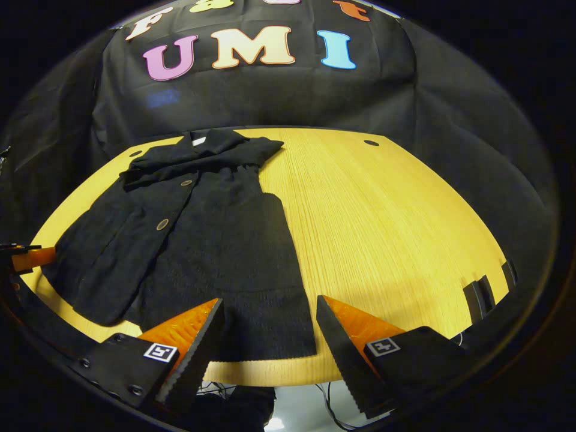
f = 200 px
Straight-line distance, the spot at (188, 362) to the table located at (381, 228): 11 in.
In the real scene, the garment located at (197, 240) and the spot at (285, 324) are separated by 6 in, point to point.
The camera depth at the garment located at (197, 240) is 9 in.
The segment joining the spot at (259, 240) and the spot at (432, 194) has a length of 15 in.
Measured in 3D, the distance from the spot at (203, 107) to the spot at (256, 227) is 34 in.
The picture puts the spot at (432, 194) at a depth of 14 in.
